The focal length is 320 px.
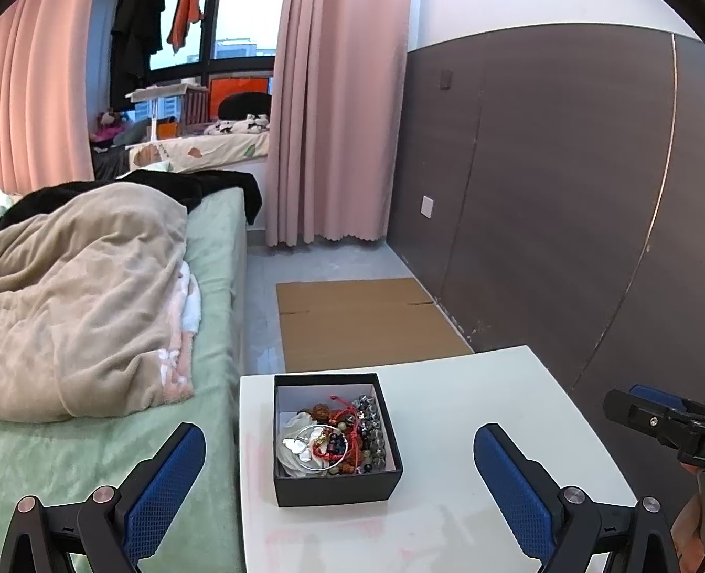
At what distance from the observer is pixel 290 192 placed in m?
1.525

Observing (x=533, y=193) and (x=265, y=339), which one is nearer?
(x=533, y=193)

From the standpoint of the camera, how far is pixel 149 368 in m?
0.311

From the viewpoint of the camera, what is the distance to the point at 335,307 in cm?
129.6

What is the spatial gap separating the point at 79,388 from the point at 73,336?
0.082 m

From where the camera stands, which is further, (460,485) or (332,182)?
(332,182)

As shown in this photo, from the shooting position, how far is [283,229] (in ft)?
5.344

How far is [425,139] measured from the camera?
139.2 cm

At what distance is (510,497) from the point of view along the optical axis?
70 mm

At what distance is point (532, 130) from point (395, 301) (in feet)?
2.883

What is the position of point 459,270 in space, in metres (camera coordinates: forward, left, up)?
(1.223, -0.418, 0.070)

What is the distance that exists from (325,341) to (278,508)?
88.1 cm

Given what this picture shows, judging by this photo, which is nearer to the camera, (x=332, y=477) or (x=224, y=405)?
(x=332, y=477)

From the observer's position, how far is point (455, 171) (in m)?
1.194

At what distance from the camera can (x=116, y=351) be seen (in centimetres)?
30.3

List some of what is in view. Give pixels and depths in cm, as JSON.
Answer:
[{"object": "dark panelled wall", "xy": [572, 203], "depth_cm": 68.0}, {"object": "bed", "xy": [73, 439], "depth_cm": 22.9}, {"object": "open black box", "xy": [338, 491], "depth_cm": 22.1}, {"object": "beige blanket", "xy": [73, 308], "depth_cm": 33.7}, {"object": "white table", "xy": [467, 570], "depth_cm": 18.2}]

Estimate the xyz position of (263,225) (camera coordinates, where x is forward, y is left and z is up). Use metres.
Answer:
(1.632, 0.462, 0.325)

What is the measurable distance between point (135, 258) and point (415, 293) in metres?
1.186
